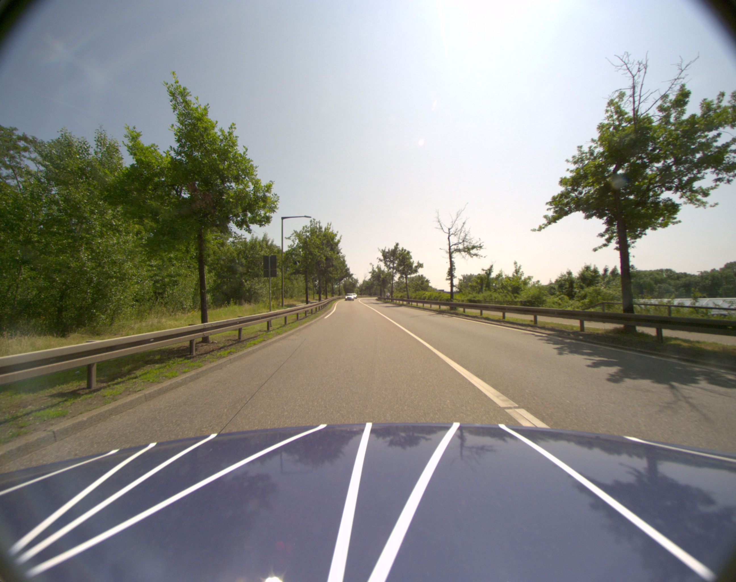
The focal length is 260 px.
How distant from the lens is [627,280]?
7.59m

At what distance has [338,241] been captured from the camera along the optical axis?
100.0ft

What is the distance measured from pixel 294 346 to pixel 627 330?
30.4 ft

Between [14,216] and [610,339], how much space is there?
1873 cm

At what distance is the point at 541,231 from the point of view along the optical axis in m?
10.4

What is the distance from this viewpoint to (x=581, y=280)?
16028 mm

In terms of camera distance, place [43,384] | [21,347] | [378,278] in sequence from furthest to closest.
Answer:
[378,278]
[21,347]
[43,384]

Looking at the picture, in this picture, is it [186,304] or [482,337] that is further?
[186,304]

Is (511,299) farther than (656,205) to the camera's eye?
Yes

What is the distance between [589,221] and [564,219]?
2.14 metres

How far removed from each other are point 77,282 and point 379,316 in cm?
1371

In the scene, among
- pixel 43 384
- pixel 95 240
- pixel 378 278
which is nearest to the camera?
pixel 43 384

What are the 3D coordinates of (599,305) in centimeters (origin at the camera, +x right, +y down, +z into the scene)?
(1119, 54, 1258)

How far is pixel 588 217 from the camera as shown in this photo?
28.6ft

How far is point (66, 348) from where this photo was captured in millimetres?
7191

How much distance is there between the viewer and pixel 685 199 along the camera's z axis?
7.29 metres

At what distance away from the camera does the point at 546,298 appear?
15.7 meters

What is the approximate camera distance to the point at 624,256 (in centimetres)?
766

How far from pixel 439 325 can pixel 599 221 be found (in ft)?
23.3

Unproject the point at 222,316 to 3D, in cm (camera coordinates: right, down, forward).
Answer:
(-800, 121, 1405)

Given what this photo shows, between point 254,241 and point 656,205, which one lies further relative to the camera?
point 254,241

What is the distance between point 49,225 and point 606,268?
26.6 metres

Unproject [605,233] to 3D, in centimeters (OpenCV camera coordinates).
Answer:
(785, -200, 860)
